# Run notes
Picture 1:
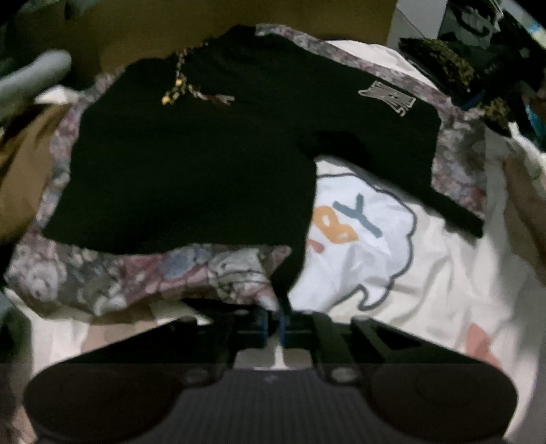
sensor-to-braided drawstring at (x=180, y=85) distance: 28.5 cm
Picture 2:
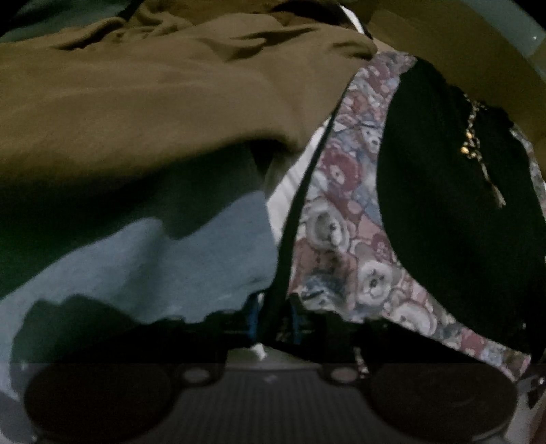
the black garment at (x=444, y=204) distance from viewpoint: 19.1 cm
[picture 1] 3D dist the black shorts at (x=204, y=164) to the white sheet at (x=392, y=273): 18.0 cm
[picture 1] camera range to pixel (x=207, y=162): 21.4 cm
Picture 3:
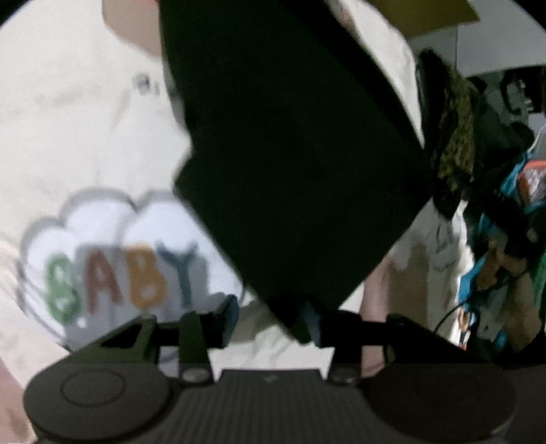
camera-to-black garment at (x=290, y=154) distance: 18.8 cm
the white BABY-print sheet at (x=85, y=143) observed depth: 12.8 cm
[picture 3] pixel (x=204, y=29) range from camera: 14.4 cm
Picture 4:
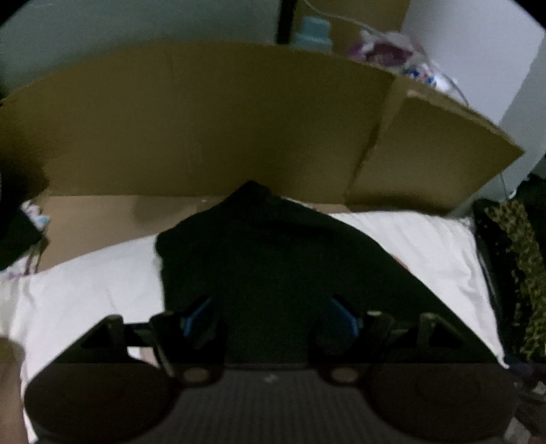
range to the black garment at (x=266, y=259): 24.8 cm
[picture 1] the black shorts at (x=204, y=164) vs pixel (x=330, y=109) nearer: the black shorts at (x=204, y=164)
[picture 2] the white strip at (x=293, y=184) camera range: 17.4 cm
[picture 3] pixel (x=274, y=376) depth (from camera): 5.8 cm
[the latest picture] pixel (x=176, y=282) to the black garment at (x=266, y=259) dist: 9.1 cm
